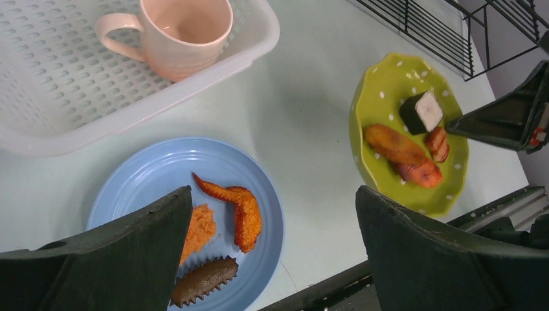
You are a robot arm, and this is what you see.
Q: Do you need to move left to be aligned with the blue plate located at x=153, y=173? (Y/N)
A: Y
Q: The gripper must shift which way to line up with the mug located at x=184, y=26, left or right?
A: I'd say left.
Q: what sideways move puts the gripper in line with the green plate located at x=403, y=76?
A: Close to 15.6 centimetres right.
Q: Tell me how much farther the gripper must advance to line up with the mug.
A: 26.5 centimetres.
